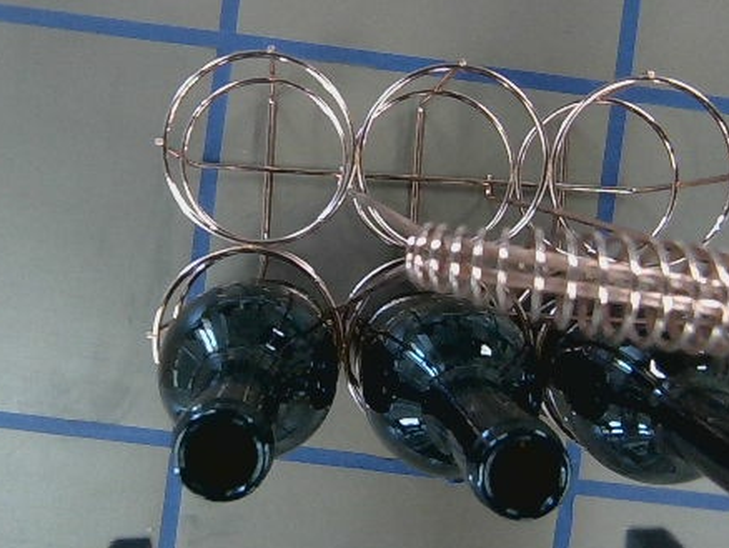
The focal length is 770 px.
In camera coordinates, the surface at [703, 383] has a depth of 281 mm.
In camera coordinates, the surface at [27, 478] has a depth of 454 mm.
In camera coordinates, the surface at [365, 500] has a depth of 468 mm.
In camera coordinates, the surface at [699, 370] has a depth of 290 mm.
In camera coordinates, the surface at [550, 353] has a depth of 353 mm.
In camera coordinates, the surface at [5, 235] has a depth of 446 mm.
